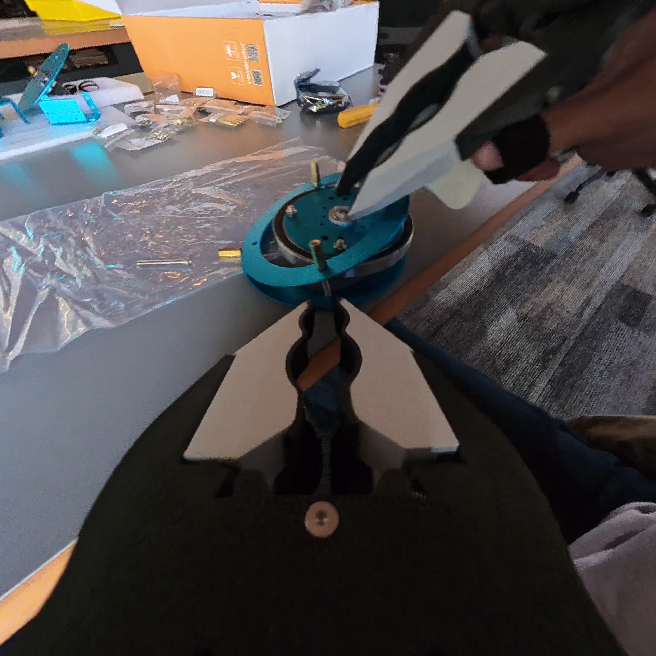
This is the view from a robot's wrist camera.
1. what is the distance from camera to pixel (569, 304) minus the distance to pixel (637, 637)
Give it in metres. Tell me briefly.
From the viewpoint, pixel (569, 304) is farther than pixel (637, 637) by approximately 1.039 m.
2. distance from camera to pixel (129, 403)? Give it in metres. Tell me briefly.
The camera sees pixel (129, 403) at a depth of 0.136 m.
3. What depth would a depth sensor at the camera report for pixel (340, 597)? Give it in metres. Tell me briefly.
In this image, the depth of pixel (340, 597) is roughly 0.041 m.
4. How far is pixel (111, 619) from me, looking through this camera? Give it in metres. Tell me briefly.
Measured from the camera, pixel (111, 619) is 0.039 m away.
5. Which of pixel (409, 100) or pixel (160, 250) is the shorter distance from the camera? Tell me briefly.
From the camera's viewpoint, the closer of pixel (409, 100) and pixel (160, 250) is pixel (409, 100).
6. How far do you reckon pixel (637, 637) is from pixel (409, 100)? Give it in metres. Tell me briefly.
The real-world distance between pixel (637, 637) and pixel (409, 100) is approximately 0.285 m.
